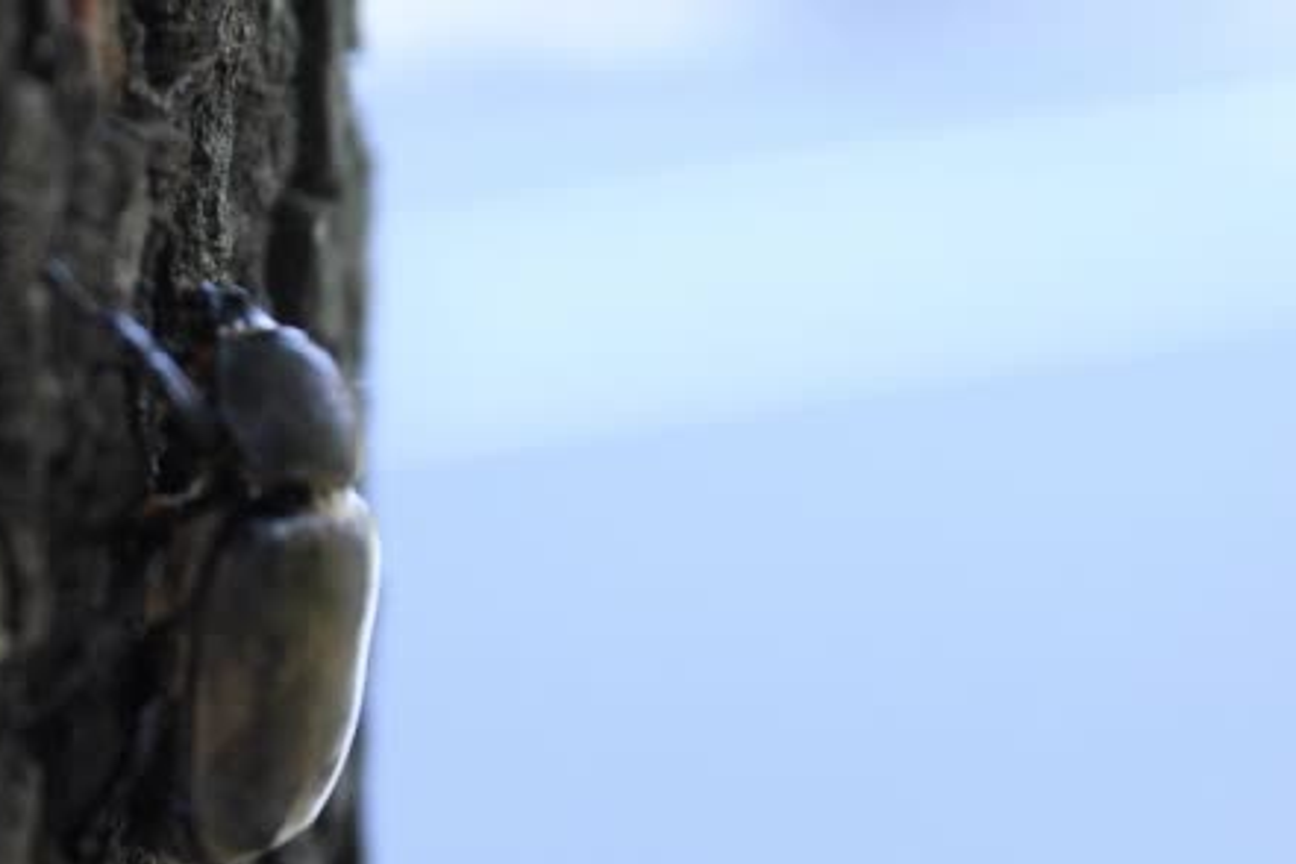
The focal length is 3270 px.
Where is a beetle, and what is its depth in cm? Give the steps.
Pixel: (251, 583)
Opposite edges: (239, 289), (257, 853)
Span in pixels = √((257 - 239)² + (853 - 289)²) = 564 px
Real span ≈ 4.2 cm
Distance = focal length · real span / span in pixels = 3270 · 4.2 / 564 = 24.4 cm
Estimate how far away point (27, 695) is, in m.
0.22
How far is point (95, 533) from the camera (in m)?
0.23
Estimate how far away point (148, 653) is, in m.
0.24
